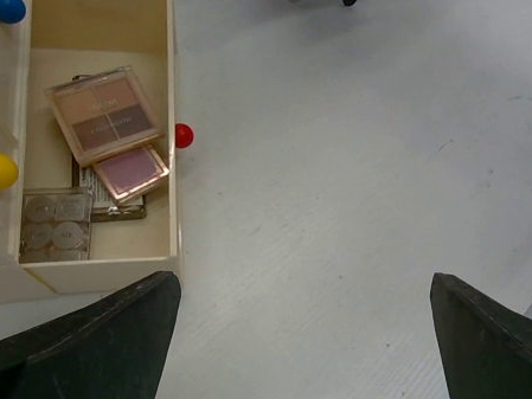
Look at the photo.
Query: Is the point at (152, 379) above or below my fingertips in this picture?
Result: below
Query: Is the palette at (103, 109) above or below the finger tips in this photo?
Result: above
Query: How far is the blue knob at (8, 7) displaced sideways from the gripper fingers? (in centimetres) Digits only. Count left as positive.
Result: +17.8
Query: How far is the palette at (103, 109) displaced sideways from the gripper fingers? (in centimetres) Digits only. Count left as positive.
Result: +16.1
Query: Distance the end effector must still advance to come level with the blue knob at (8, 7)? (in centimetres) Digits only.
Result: 18.9
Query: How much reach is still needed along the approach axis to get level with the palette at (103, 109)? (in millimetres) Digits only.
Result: 214
